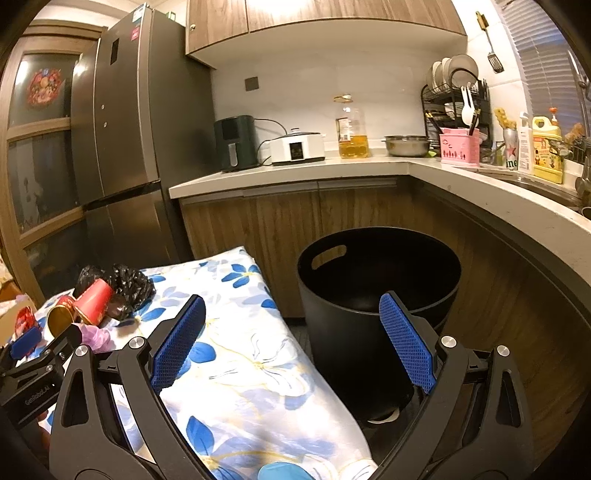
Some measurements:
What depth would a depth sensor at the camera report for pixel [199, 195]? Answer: About 35.1 in.
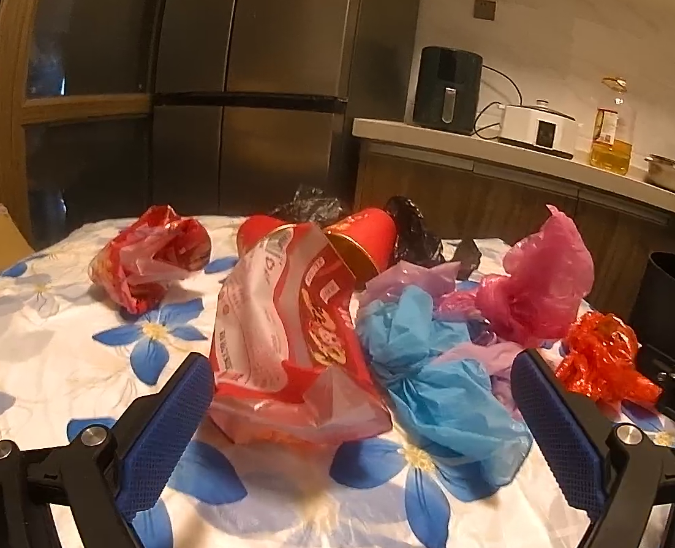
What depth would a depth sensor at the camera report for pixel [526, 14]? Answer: About 43.6 in.
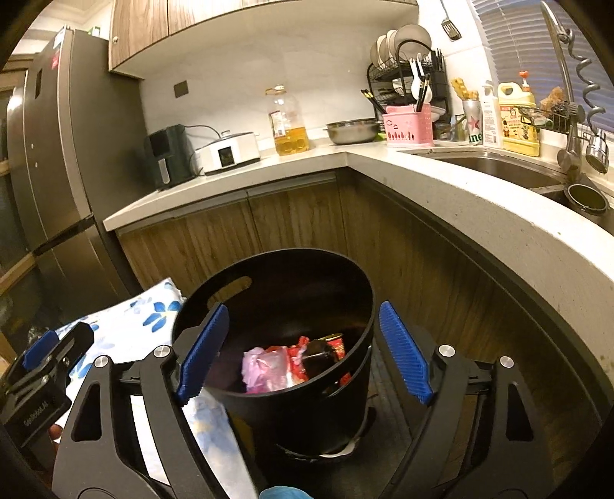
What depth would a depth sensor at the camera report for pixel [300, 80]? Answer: About 41.1 in.
